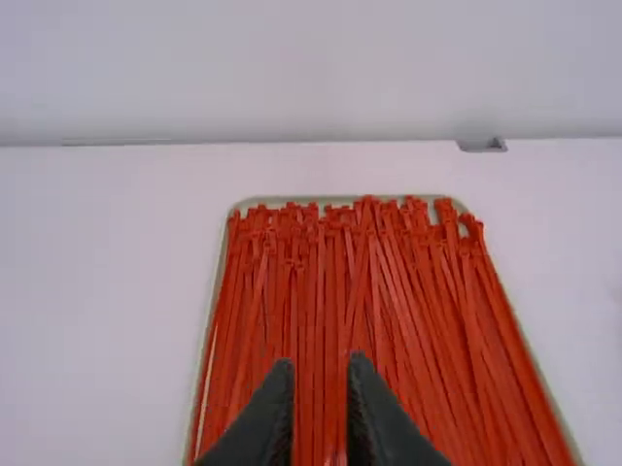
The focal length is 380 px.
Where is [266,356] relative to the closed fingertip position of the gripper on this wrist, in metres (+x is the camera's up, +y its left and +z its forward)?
(-0.059, 0.041, 0.199)

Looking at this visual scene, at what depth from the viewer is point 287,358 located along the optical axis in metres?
0.282

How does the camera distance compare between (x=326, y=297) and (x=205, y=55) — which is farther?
(x=205, y=55)

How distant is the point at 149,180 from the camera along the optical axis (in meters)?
0.461

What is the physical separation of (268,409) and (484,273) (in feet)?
1.062

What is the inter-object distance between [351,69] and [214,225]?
0.264 m

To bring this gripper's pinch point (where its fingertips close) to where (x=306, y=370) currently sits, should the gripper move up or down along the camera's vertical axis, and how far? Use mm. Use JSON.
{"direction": "down", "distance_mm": 66}

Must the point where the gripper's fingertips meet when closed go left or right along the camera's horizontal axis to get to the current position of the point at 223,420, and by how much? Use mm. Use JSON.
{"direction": "left", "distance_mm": 68}

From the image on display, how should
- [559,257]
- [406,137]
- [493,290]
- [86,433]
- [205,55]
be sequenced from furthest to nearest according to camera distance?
[406,137]
[205,55]
[559,257]
[493,290]
[86,433]

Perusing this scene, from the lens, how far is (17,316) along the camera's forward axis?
328 mm

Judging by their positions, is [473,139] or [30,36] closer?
[30,36]

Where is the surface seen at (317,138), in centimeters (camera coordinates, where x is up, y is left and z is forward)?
(14.2, 0.3, 54.8)

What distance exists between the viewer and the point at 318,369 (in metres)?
0.286

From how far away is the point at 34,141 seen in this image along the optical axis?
1.728ft

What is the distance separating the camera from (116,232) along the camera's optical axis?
39.9cm

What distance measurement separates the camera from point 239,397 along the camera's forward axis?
0.274 metres

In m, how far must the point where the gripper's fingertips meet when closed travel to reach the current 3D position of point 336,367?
0.203

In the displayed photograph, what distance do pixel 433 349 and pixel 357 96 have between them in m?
0.349

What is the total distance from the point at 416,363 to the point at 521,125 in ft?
1.409

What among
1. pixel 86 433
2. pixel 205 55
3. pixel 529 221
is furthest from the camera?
pixel 205 55

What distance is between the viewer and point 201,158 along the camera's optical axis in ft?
1.623

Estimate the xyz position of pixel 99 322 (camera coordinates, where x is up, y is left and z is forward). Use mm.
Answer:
(-74, 189, 324)

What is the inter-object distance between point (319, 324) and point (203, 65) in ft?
1.170

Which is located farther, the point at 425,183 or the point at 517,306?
the point at 425,183

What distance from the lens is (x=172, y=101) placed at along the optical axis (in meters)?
0.498

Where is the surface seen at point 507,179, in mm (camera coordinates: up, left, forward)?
(72, -236, 474)

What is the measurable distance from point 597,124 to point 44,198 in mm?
749
